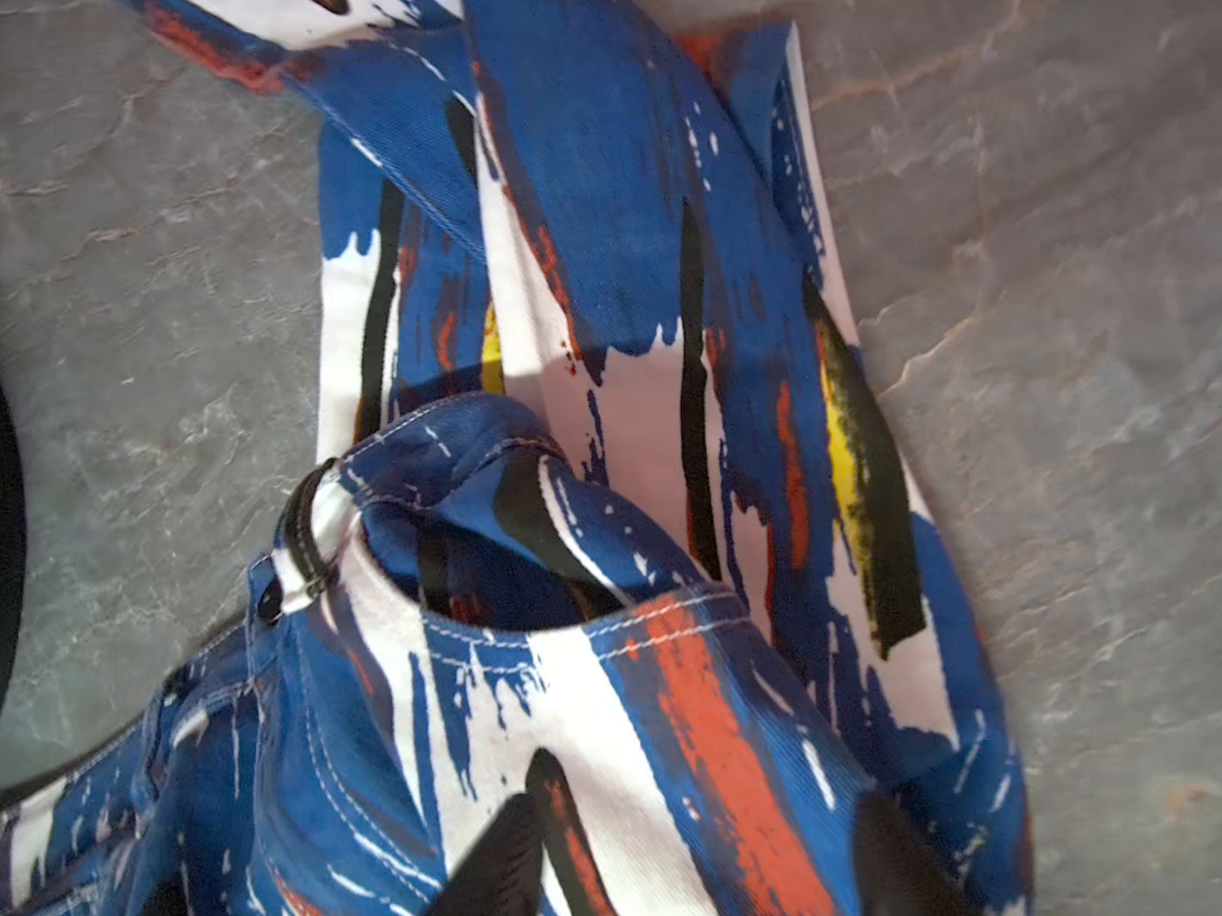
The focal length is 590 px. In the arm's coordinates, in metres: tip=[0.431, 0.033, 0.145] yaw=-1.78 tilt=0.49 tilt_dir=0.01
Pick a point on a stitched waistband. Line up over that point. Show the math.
Stitched waistband: at (664, 624)
Where the gripper would land: (719, 725)
Error right in the picture ≈ -0.014 m
Error up in the picture ≈ 0.023 m
Picture right, in the arm's axes = (cos(yaw), sin(yaw)) = (cos(-1.78), sin(-1.78)) = (-0.208, -0.978)
Picture up, in the arm's axes = (-sin(yaw), cos(yaw)) = (0.978, -0.208)
Move = error right × picture right + error up × picture up = -0.014 × (-0.208, -0.978) + 0.023 × (0.978, -0.208) = (0.025, 0.009) m
Target = tip + move = (0.431, 0.033) + (0.025, 0.009) = (0.456, 0.042) m
Distance to move = √(0.025² + 0.009²) = 0.027 m
Lined up before moving (within 0.02 m)? 0.027 ≥ 0.02, so no
